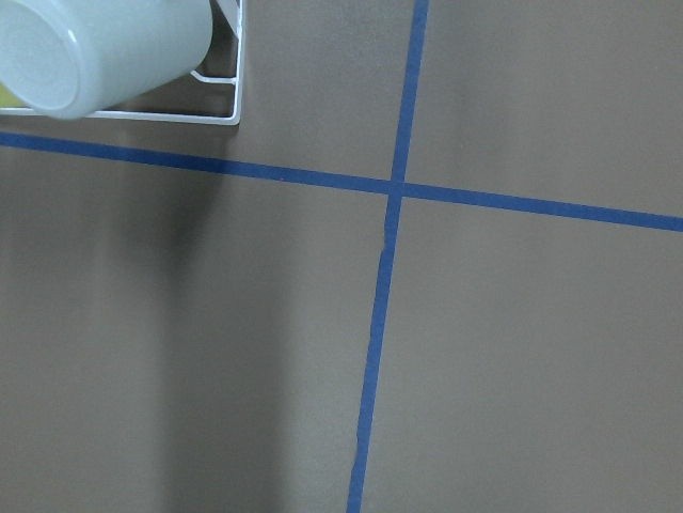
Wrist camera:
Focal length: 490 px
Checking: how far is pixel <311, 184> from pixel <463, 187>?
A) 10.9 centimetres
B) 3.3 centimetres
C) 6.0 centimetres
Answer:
A)
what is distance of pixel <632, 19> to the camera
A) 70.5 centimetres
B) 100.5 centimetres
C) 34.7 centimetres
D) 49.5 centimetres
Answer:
C)
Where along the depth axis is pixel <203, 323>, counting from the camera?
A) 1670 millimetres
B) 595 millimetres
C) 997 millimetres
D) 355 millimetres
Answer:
D)
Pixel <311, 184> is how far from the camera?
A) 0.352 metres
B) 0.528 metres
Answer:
A)
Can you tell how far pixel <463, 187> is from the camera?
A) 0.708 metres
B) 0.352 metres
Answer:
B)
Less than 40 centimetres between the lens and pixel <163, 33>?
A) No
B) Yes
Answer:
B)
